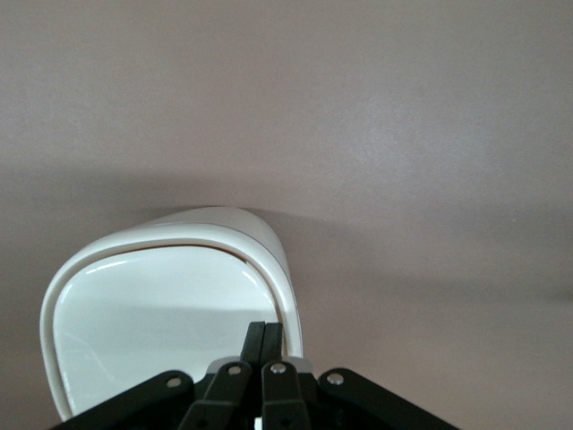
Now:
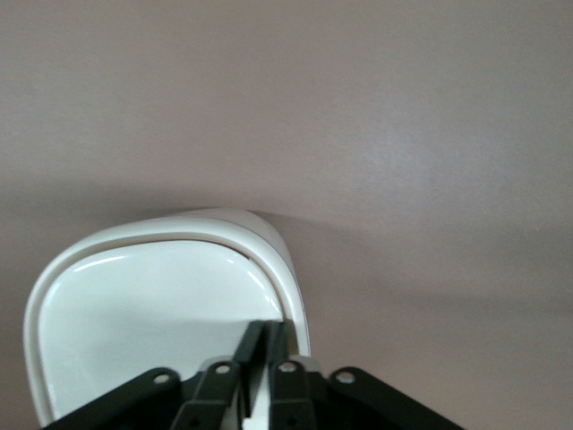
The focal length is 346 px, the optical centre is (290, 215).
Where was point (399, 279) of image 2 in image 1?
[384, 269]
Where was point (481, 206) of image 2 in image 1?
[460, 200]
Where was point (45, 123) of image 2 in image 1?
[39, 126]
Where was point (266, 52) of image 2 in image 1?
[252, 54]
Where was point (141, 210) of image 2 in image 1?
[136, 208]
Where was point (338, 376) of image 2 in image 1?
on the gripper
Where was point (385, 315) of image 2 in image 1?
[370, 304]
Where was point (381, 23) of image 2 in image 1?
[364, 24]
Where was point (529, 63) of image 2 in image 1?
[506, 61]
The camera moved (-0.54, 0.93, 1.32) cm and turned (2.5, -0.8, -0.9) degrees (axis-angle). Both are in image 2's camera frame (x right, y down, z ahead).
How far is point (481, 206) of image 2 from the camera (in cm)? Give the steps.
Match in image 1: (460, 200)
Lens distortion: small
With the camera's turn undone = (460, 200) rotated by (-2.5, 0.8, 0.9) degrees = (466, 218)
Shift in x = 466 - 481 = -15 px
Pixels from centre = 466 - 290 = 176 px
Depth = (focal length · move right - pixels from centre · move ahead) / shift = (346 · (-0.54) - 176 · 1.32) / (-15) = (-186.84 - 232.32) / (-15) = -419.16 / (-15) = 27.9 cm
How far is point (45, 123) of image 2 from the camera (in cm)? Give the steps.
Match in image 1: (39, 126)
Lens distortion: small
With the camera's turn undone = (39, 126) rotated by (-2.5, 0.8, 0.9) degrees = (50, 139)
Shift in y = 139 - 123 = 16 px
Pixels from centre = 139 - 215 = -76 px
Depth = (focal length · move down - pixels from centre · move ahead) / shift = (346 · 0.93 - (-76) · 1.32) / 16 = (321.78 - (-100.32)) / 16 = 422.1 / 16 = 26.4 cm
